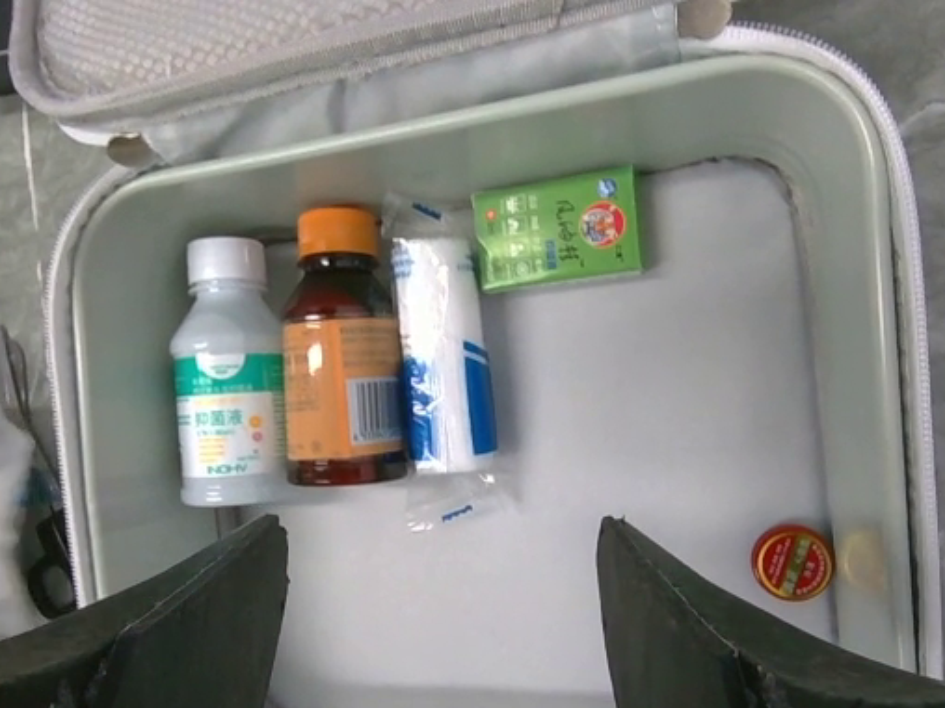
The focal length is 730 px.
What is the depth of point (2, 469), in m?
0.360
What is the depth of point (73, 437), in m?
0.247
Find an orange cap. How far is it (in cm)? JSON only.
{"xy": [330, 231], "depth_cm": 25.9}
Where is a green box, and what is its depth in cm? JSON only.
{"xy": [553, 231], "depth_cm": 25.2}
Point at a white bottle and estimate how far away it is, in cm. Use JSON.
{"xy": [226, 348], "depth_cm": 26.4}
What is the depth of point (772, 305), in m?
0.251
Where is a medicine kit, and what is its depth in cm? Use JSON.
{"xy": [722, 394], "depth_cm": 25.7}
